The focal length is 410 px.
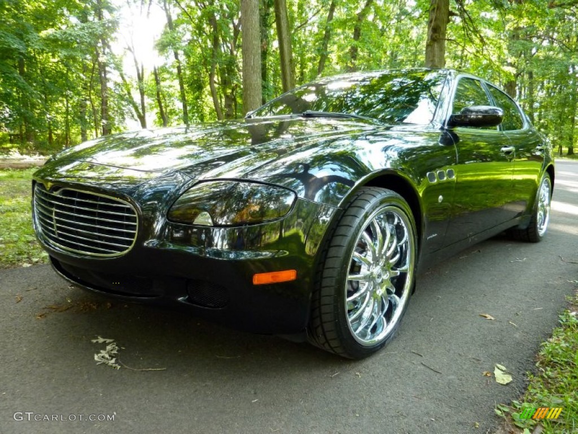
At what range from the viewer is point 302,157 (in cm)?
177

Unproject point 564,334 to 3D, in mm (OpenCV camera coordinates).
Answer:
(1466, 627, 2158)

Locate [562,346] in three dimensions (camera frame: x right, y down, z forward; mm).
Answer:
(1356, 640, 2010)

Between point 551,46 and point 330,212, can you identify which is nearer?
point 330,212

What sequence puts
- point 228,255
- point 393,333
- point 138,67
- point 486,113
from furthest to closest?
point 138,67 > point 486,113 > point 393,333 > point 228,255

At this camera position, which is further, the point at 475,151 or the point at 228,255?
the point at 475,151

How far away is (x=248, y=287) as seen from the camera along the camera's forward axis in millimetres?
1562

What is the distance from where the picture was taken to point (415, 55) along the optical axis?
21.2 m

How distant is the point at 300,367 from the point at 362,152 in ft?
3.41

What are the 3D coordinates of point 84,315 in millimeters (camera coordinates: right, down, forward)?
(-1140, 550, 2264)

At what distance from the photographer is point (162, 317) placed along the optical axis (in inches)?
88.7

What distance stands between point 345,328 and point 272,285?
1.38 ft

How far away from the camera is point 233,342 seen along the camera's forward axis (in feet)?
6.71

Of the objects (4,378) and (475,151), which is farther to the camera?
(475,151)

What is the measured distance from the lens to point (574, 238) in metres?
4.38

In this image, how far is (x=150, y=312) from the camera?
231cm

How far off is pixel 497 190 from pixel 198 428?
2.62 m

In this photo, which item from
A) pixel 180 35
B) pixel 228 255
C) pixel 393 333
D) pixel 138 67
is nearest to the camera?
pixel 228 255

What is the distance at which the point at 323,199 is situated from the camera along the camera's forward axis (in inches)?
66.2

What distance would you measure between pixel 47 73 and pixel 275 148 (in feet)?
61.6

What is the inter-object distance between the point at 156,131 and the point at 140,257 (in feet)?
4.32

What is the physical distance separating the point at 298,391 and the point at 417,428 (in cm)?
48

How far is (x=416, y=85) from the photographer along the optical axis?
9.36ft
